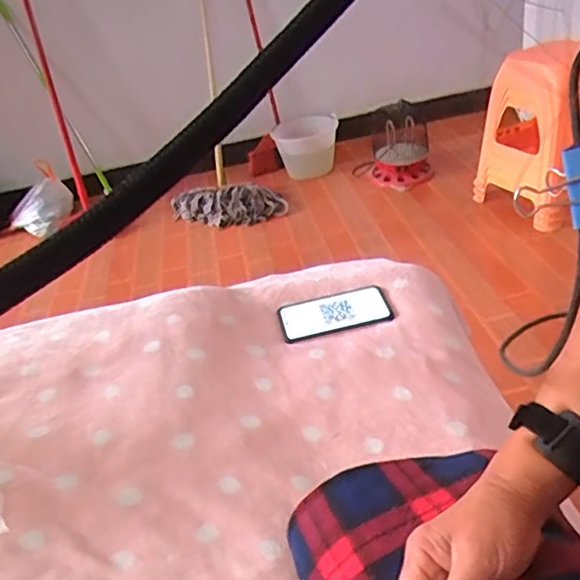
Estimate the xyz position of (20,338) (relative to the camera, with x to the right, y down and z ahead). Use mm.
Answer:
(-411, 74, 873)

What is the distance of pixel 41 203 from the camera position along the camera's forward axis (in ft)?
7.683

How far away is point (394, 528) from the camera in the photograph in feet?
1.555

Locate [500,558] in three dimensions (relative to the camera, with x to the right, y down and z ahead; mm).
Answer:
(136, 173, 369)

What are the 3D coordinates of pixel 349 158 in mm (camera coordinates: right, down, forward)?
(252, -553, 2408)

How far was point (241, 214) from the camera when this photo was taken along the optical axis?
2203 mm

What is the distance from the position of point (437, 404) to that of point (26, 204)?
2180 mm

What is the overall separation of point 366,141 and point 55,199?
134.0cm

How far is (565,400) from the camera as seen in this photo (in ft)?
1.323

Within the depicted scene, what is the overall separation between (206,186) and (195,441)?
1.695 m

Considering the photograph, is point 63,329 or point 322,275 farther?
point 322,275

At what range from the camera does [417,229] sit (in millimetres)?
2106

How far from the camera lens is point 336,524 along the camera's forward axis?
19.45 inches

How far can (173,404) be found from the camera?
2.323 ft

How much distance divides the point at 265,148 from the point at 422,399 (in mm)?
1993

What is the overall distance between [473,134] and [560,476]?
2.300 meters

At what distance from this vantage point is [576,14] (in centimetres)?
196.2

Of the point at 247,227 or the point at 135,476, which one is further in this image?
the point at 247,227

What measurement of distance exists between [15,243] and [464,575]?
244.6 cm

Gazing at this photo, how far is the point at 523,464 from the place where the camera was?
0.402 metres

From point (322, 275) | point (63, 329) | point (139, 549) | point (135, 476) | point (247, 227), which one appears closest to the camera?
point (139, 549)

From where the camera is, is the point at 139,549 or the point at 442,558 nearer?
the point at 442,558

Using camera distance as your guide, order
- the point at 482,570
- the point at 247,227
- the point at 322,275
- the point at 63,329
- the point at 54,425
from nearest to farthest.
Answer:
the point at 482,570 → the point at 54,425 → the point at 63,329 → the point at 322,275 → the point at 247,227
